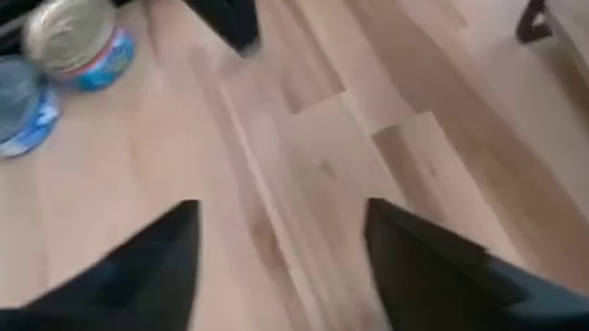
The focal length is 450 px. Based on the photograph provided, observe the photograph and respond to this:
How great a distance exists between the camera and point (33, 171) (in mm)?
356

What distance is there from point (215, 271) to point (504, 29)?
26.4 centimetres

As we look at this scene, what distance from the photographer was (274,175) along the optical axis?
31.9 cm

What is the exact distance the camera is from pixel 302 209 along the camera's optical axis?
0.31m

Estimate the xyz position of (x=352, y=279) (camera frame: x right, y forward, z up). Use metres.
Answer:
(0.036, 0.289, -0.071)

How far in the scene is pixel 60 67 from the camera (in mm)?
337

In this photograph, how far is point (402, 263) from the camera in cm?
9.0

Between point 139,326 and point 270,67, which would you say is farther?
point 270,67

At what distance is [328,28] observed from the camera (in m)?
0.35

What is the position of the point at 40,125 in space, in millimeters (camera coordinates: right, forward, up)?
(-214, 352, 34)

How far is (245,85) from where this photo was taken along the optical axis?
1.139 ft

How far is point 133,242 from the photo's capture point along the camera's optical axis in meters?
0.08

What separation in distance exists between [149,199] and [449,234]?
279 millimetres

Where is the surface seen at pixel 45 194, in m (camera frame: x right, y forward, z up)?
(-0.205, 0.347, -0.025)

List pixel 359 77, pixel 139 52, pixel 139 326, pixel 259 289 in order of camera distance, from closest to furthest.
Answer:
pixel 139 326 < pixel 259 289 < pixel 359 77 < pixel 139 52

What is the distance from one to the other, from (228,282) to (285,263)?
0.135ft

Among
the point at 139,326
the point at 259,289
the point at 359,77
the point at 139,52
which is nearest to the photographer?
the point at 139,326

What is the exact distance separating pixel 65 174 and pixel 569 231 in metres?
0.36

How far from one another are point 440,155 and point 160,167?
0.20 meters

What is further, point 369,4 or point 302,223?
point 369,4

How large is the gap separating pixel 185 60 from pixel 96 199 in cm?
13.5

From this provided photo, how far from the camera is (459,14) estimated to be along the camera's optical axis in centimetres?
33.5

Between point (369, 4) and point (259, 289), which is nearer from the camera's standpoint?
point (259, 289)
